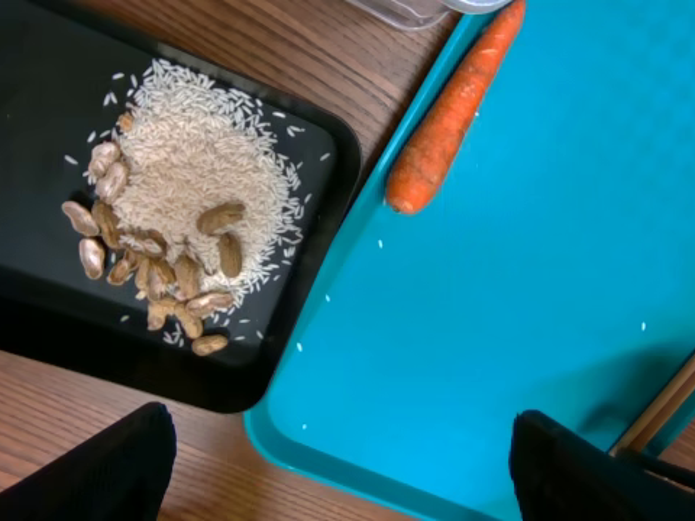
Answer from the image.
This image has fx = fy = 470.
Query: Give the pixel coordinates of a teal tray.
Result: (575, 217)
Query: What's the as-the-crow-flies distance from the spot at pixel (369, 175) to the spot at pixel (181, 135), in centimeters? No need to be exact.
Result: 11
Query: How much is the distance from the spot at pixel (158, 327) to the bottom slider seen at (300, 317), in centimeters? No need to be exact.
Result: not in view
